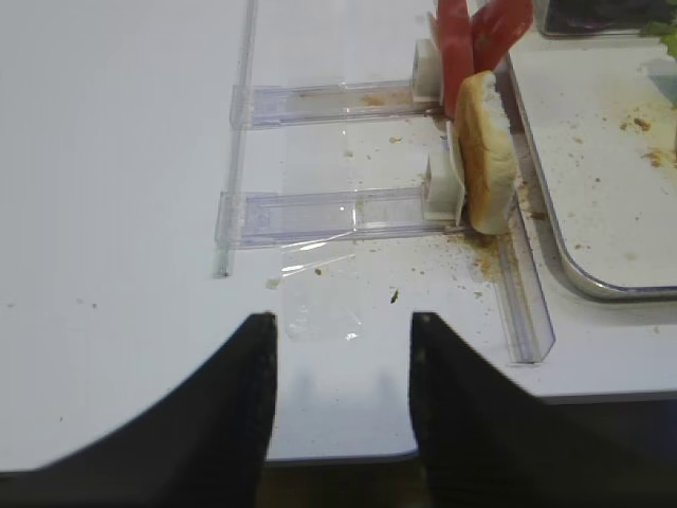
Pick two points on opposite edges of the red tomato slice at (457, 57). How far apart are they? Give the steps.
True size ~ 1.8 cm
Edge pixels: (442, 59), (471, 57)
Apparent size = sqrt((471 - 442)**2 + (59 - 57)**2) = 29 px
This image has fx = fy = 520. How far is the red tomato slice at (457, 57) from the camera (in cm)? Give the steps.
Distance = focal length * true size / apparent size = 520 * 1.8 / 29 = 32.3 cm
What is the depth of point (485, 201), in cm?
26.7
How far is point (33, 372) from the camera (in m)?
0.29
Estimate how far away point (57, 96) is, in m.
0.41
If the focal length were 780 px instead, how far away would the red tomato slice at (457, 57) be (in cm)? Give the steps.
Distance = focal length * true size / apparent size = 780 * 1.8 / 29 = 48.4 cm
